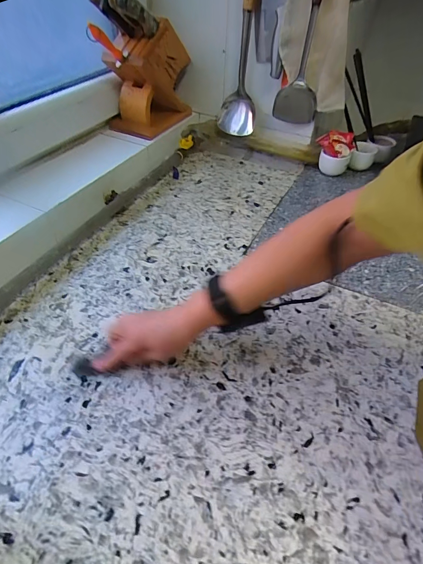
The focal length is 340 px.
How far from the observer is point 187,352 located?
462 millimetres

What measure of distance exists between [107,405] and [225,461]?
0.507 ft

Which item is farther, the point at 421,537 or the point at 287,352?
the point at 287,352

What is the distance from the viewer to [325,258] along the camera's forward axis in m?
0.346

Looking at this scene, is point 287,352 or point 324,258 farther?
point 287,352

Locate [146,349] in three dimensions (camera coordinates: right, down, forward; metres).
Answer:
(-0.080, 0.083, 0.412)

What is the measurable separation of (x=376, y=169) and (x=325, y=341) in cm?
56.4

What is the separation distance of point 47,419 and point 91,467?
8.2 centimetres

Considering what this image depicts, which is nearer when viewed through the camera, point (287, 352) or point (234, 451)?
point (234, 451)

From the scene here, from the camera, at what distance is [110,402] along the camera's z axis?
0.410 m

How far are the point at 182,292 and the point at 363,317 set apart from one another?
0.924 feet

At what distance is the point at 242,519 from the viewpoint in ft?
1.084

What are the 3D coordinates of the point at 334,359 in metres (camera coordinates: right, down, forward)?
(0.168, 0.106, 0.460)

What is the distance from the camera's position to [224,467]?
36.3 centimetres

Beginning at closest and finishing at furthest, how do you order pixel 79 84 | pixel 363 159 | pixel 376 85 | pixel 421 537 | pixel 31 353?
pixel 421 537
pixel 31 353
pixel 79 84
pixel 363 159
pixel 376 85

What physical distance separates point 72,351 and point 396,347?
0.453 meters

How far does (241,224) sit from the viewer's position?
2.210 feet

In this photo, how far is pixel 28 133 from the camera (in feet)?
2.087

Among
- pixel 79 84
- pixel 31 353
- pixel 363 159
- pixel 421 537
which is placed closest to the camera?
pixel 421 537

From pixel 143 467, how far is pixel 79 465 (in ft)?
0.227

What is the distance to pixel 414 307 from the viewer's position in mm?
528

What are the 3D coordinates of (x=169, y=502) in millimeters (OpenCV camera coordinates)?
(-42, 224, 338)

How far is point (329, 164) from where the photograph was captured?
79.7 centimetres
